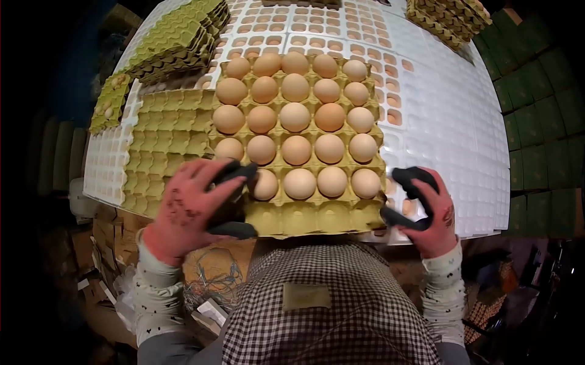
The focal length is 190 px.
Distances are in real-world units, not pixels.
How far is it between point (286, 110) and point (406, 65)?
529 millimetres

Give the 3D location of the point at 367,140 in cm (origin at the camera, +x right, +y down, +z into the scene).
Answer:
(8.0, -6.7, 25.4)

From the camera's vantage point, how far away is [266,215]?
287 mm

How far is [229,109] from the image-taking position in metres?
0.235

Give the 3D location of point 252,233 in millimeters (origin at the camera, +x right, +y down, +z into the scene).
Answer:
(-82, 64, 244)

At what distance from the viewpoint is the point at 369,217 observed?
291 millimetres

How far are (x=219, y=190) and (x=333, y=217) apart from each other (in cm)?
17.6

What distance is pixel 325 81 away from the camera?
25.6cm

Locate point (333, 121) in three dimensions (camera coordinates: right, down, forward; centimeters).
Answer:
(3.1, -9.4, 25.7)

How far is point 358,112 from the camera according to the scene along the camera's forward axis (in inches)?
9.83

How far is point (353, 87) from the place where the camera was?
0.260 metres

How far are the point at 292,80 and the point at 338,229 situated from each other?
0.755ft

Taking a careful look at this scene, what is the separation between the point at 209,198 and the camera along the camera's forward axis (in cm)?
17.3

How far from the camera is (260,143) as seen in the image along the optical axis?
24.6cm

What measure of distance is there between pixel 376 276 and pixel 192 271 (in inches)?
61.62

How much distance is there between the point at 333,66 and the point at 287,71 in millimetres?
76

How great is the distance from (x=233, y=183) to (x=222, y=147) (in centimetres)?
7.6

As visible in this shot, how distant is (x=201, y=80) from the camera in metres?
0.419
